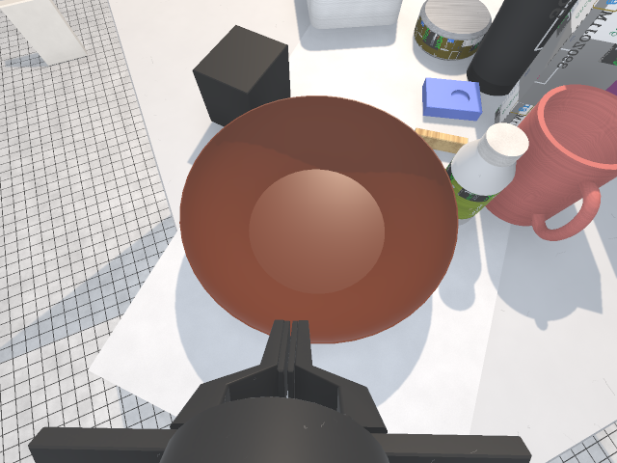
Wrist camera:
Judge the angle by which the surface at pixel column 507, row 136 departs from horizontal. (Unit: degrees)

0 deg.

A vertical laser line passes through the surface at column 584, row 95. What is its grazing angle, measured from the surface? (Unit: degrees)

0 deg.

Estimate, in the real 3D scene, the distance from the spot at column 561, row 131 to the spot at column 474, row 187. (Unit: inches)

4.8 inches.

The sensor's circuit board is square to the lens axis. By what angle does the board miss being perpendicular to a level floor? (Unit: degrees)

67 deg.

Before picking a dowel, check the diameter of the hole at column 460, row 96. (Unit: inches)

0.8 inches.

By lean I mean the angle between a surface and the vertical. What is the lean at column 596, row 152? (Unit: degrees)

0 deg.

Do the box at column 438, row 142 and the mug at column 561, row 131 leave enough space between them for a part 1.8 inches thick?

No.

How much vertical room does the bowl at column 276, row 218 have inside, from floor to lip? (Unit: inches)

2.1 inches.

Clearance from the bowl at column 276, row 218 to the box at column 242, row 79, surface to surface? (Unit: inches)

0.4 inches.

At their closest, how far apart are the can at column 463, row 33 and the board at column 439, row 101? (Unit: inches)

1.7 inches.

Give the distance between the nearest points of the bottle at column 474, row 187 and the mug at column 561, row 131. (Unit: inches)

0.3 inches.

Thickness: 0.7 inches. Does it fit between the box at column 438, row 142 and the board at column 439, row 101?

Yes.

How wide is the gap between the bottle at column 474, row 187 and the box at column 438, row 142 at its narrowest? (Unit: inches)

1.6 inches.

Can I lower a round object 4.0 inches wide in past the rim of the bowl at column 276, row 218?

Yes.

